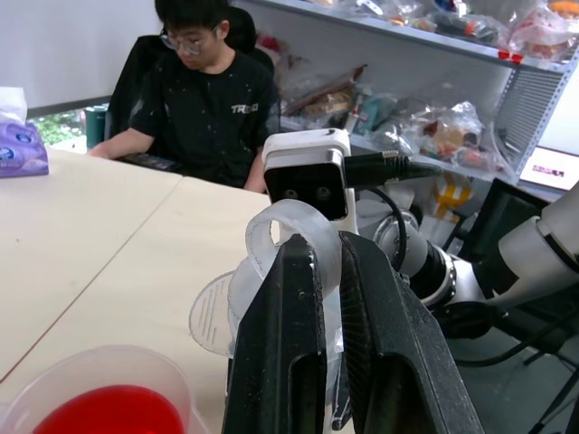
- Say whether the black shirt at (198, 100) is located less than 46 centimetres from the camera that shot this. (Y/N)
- N
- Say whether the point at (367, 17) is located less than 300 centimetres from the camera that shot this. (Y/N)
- Y
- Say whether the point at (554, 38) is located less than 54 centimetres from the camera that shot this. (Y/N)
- N
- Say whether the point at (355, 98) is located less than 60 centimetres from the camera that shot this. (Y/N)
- N
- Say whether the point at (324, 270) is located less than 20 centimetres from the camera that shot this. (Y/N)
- Y
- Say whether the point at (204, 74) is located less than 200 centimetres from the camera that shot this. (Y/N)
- Y
